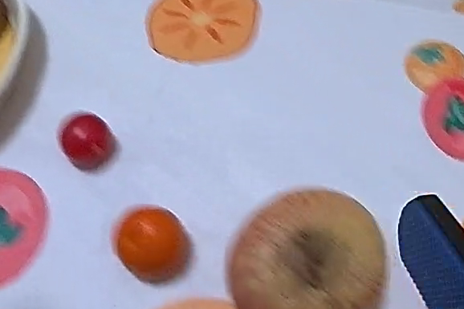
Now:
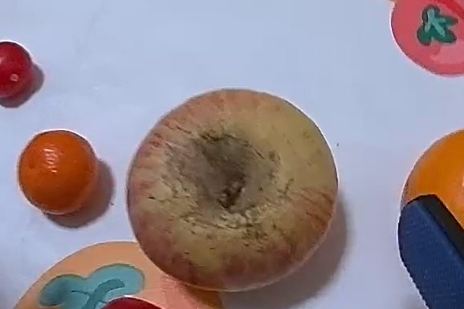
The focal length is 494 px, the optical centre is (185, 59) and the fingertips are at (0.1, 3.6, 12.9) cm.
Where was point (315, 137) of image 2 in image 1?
[375, 230]
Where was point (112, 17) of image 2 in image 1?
[181, 92]
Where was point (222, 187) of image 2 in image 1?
[309, 271]
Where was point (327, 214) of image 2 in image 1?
[380, 286]
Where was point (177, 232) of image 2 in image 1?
[274, 303]
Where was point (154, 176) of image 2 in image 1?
[259, 262]
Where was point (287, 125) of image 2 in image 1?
[358, 224]
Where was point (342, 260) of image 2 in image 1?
out of view
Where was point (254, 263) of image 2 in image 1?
out of view
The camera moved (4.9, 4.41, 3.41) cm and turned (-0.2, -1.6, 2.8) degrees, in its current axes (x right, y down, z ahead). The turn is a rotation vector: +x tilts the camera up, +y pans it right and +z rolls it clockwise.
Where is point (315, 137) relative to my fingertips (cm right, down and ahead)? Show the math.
In image 1: (375, 230)
Lens distortion: too large to triangulate
Depth ≈ 15.8 cm
Right of the camera ≈ 4.3 cm
Down from the camera ≈ 2.6 cm
From the fingertips = (right, down, depth) - fingertips = (4.3, 2.6, 15.8) - (0.1, 3.6, 12.9) = (4.2, -1.0, 2.9) cm
Would the fingertips close on that exact spot? no
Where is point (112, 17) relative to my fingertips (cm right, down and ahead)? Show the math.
In image 1: (181, 92)
Lens distortion: small
Corrected for the turn = (181, 92) rotated by (0.2, 1.6, -2.8) degrees = (196, 90)
Parallax in x = 196 - 112 = 84 px
Pixels from centre = 196 - 185 = 11 px
Depth = (focal length × move right - pixels from centre × move ahead) / parallax = (494 × 4.9 - 11 × 3.41) / 84 = (2420.6 - 37.51) / 84 = 2383.09 / 84 = 28.4 cm
Right of the camera = (x - centre x) × depth / focal length = (112 - 185) × 28.4 / 494 = -4.2 cm
Down from the camera = (y - centre y) × depth / focal length = (17 - 59) × 28.4 / 494 = -2.4 cm
From the fingertips = (right, down, depth) - fingertips = (-4.2, -2.4, 28.4) - (0.1, 3.6, 12.9) = (-4.3, -6.0, 15.5) cm
Would the fingertips close on that exact spot? no
